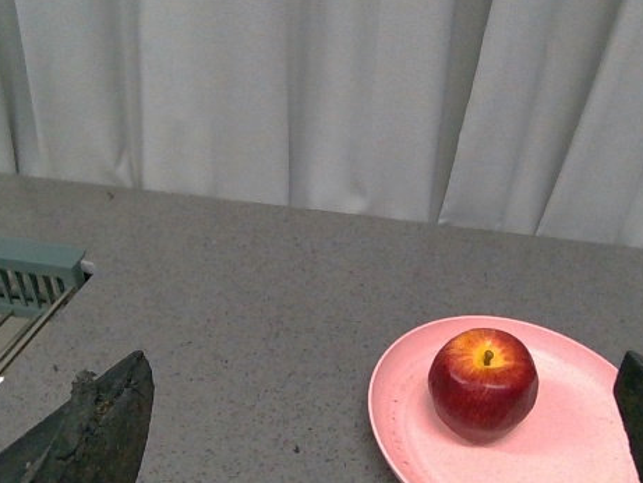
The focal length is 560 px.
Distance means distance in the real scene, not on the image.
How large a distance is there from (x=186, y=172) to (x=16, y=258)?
9.49 inches

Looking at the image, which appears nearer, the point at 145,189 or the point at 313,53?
the point at 313,53

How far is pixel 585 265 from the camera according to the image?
665mm

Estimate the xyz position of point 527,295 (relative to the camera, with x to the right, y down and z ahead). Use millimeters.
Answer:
(227, 59, 608)

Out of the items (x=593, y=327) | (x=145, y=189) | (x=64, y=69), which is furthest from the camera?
(x=145, y=189)

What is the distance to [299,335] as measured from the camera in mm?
534

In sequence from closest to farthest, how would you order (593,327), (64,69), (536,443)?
1. (536,443)
2. (593,327)
3. (64,69)

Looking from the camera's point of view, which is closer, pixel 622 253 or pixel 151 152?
pixel 622 253

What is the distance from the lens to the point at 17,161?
839 mm

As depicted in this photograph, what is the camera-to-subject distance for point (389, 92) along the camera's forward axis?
0.655 meters

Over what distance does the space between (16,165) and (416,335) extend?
67.2 cm

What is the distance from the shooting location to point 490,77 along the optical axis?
2.010ft

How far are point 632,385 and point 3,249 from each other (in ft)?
2.281

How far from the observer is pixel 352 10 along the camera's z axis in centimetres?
62.7

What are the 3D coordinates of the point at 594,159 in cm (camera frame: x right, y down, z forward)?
(31.7, -9.4, 64.3)

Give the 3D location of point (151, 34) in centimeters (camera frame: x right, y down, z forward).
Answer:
(-20.4, -24.8, 67.9)

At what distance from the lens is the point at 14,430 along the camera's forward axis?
16.87 inches

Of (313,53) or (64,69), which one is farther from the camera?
(64,69)

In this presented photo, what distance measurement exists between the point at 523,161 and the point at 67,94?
0.588 m

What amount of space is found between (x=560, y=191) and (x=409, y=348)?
1.049ft

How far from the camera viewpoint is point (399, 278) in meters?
0.625

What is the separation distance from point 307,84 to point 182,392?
40.0 cm

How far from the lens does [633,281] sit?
25.15 inches
